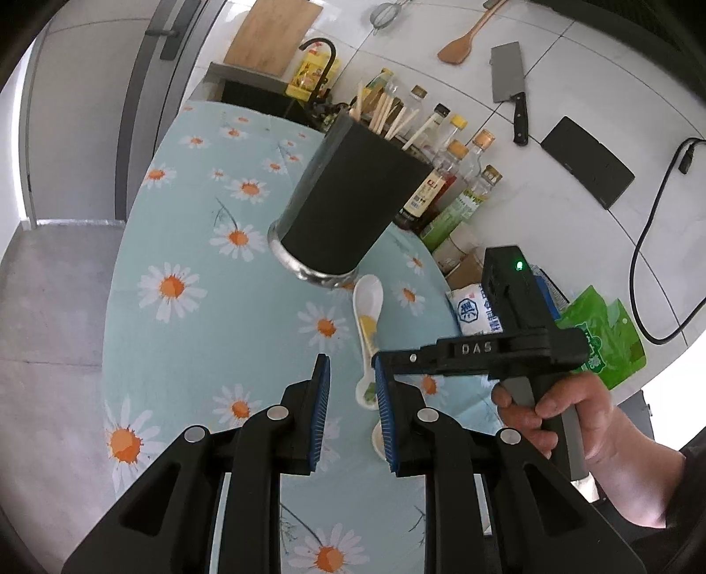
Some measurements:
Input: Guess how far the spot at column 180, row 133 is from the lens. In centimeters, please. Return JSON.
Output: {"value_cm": 32.7}
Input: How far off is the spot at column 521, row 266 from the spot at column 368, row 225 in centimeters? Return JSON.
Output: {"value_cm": 14.8}
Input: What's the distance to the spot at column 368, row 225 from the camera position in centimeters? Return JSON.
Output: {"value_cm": 25.4}
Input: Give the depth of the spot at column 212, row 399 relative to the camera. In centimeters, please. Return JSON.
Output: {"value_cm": 16.1}
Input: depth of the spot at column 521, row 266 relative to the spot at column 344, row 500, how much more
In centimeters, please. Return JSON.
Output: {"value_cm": 4.7}
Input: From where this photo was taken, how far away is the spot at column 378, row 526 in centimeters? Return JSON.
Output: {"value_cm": 15.6}
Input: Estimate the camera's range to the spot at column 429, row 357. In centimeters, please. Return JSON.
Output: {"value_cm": 21.2}
